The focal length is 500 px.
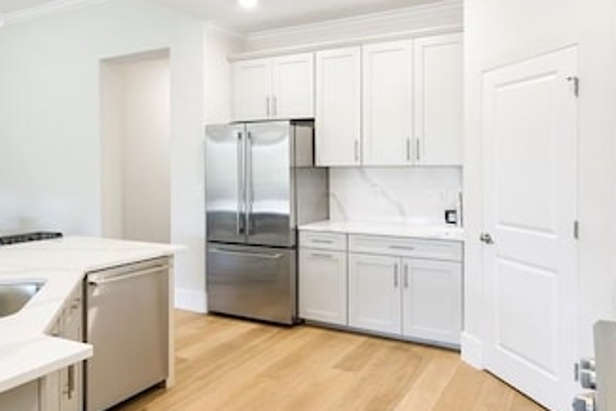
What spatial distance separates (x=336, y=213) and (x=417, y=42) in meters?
1.77

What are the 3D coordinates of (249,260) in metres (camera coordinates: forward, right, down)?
(4.50, -0.54, 0.48)

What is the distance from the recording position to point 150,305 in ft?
9.68

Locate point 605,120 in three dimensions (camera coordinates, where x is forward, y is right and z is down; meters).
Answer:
(2.47, 1.46, -0.43)

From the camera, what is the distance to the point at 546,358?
2897 mm

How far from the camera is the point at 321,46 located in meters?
4.40

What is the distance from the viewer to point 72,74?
5289 mm

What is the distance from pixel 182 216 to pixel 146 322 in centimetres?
206

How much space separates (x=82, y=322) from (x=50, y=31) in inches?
169

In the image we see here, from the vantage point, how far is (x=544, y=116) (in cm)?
282

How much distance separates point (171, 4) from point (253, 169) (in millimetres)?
1602

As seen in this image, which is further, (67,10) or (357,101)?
(67,10)

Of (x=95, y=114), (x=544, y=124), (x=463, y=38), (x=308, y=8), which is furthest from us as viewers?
(x=95, y=114)

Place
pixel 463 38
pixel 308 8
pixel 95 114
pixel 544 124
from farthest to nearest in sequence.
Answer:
pixel 95 114
pixel 308 8
pixel 463 38
pixel 544 124

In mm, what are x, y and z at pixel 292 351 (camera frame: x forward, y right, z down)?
(3846, -124, 1085)

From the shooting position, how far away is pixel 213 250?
465 centimetres

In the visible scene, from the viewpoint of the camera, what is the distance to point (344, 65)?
4323 millimetres

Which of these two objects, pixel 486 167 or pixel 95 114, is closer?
pixel 486 167

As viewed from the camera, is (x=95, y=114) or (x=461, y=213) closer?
(x=461, y=213)

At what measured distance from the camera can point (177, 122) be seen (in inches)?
190

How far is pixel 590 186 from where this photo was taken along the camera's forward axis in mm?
2574

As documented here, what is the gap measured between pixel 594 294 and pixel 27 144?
5.81 meters

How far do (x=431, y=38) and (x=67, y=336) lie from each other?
10.9ft
